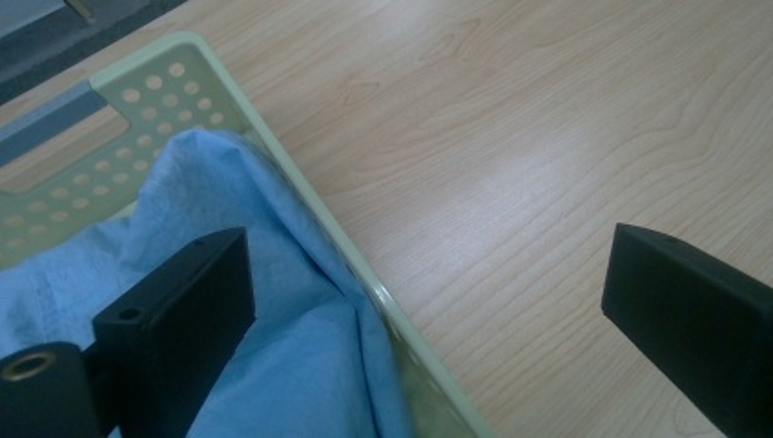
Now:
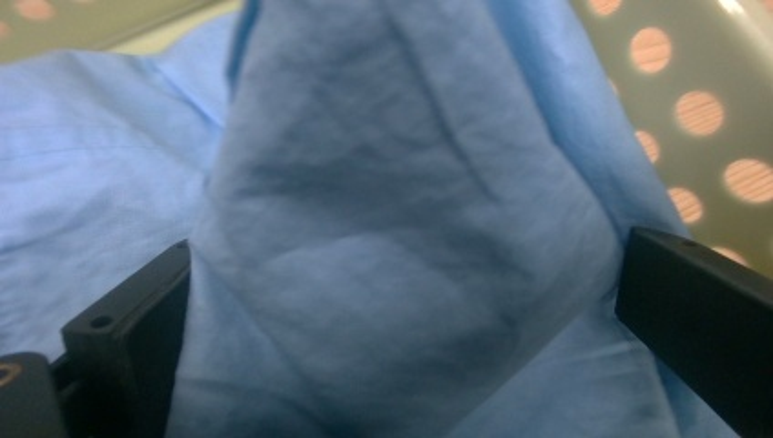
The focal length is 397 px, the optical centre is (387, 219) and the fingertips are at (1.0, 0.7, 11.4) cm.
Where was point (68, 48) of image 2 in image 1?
[94, 222]
